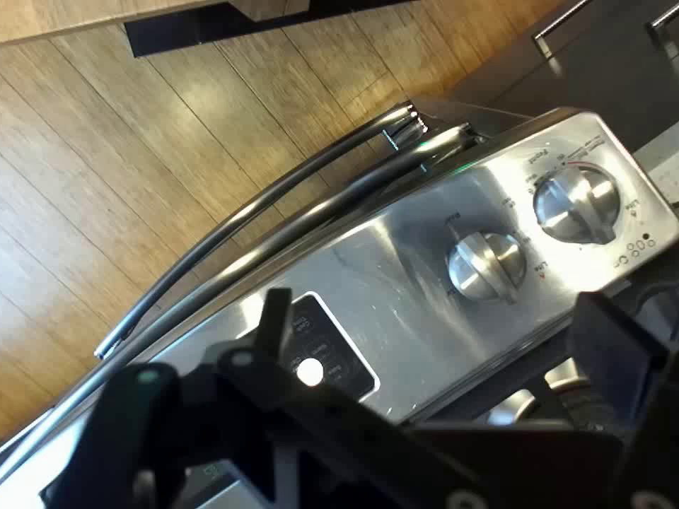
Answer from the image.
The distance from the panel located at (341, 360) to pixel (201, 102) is ninety-six centimetres.
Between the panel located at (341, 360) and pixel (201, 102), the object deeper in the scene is pixel (201, 102).
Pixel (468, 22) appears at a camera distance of one hundred fifteen centimetres.
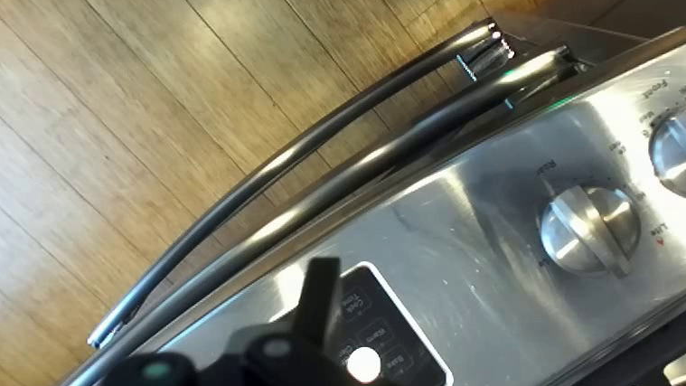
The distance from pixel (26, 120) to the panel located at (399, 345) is one hundred thirteen centimetres.
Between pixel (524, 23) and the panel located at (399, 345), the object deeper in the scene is pixel (524, 23).
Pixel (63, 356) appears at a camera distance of one hundred forty-five centimetres.
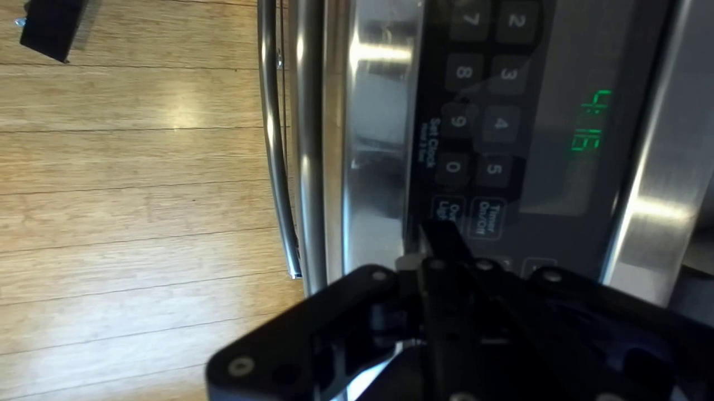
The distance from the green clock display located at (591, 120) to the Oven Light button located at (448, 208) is seven centimetres.
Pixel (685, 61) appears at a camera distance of fifteen centimetres.
